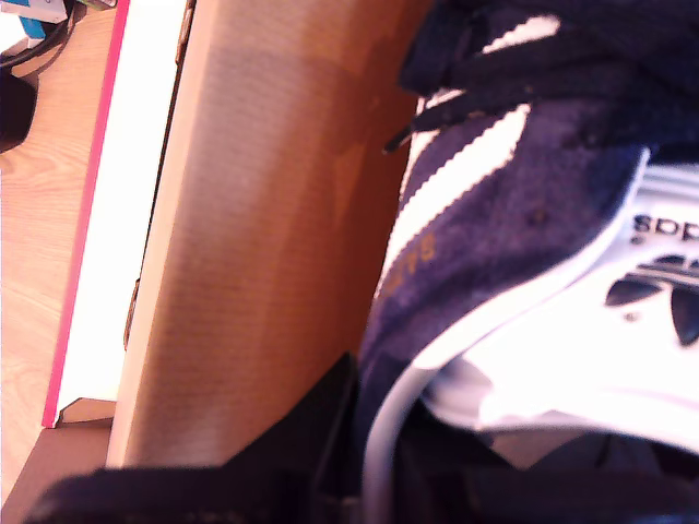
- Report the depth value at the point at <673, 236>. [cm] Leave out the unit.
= 7.4
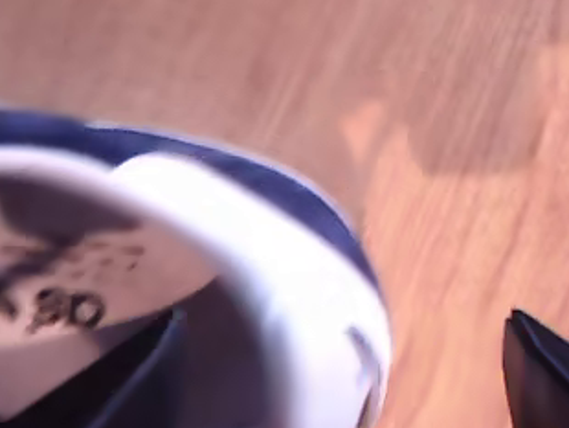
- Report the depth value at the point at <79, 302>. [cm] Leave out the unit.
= 22.3
